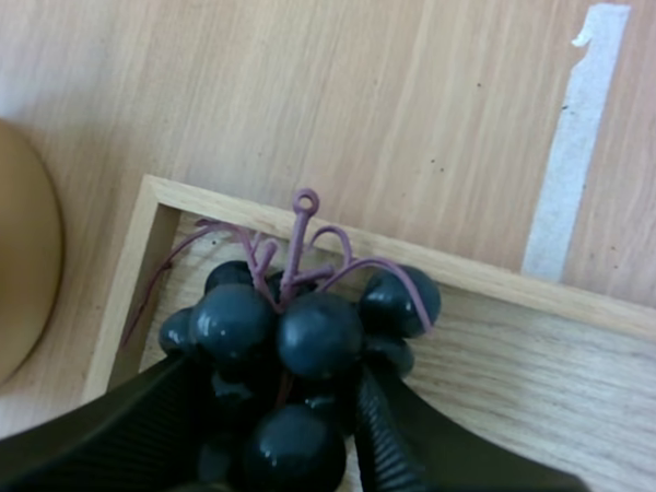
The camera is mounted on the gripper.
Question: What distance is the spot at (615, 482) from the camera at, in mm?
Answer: About 119 millimeters.

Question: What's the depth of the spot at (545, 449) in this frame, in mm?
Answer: About 123 millimeters.

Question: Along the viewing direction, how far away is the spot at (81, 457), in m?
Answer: About 0.070 meters.

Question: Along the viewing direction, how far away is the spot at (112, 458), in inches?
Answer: About 3.1 inches.

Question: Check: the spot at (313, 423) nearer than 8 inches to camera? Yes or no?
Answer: Yes.

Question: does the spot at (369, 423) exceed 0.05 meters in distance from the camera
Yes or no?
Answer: Yes.

